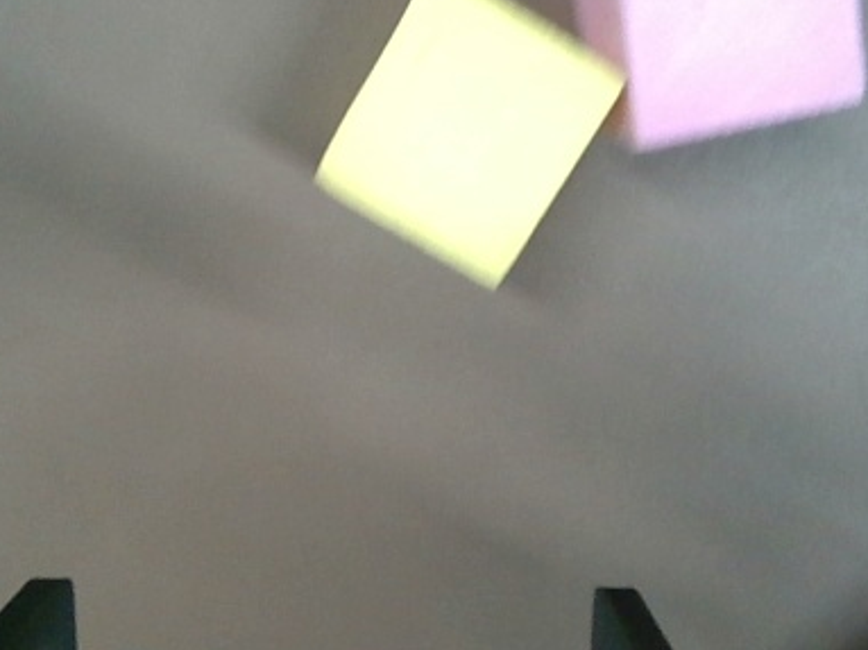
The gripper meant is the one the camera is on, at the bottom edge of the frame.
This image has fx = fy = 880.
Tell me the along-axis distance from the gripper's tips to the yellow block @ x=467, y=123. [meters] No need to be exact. Along where the gripper points, the separation between its tips and the yellow block @ x=467, y=123 is 0.07 m.
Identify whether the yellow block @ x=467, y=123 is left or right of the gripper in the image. With the gripper as reference, the yellow block @ x=467, y=123 sits to the right.
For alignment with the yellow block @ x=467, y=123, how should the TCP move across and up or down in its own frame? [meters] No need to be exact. The sideways and vertical offset from the gripper's axis to the yellow block @ x=467, y=123 is 0.03 m right and 0.10 m up.
